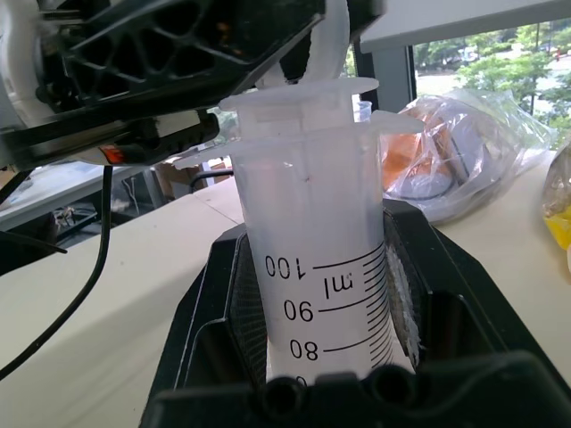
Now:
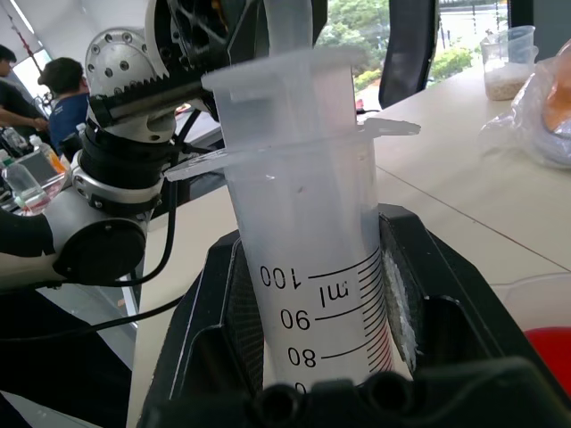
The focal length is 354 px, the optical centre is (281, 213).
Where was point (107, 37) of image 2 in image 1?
out of view
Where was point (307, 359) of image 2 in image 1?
moved
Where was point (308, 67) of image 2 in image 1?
moved
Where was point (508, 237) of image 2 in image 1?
hidden
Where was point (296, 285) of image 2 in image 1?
moved
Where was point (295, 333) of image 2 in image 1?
moved
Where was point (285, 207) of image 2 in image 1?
moved
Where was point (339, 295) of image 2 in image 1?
moved
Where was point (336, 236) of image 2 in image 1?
moved
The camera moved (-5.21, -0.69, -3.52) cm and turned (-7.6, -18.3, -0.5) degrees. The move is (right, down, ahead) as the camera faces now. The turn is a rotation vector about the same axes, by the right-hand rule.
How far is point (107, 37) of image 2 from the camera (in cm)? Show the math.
Match in image 1: out of view, so can't triangulate
Depth: about 20.7 cm
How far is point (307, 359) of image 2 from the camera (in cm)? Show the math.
Match in image 1: it moved, so can't triangulate
Depth: about 8.1 cm
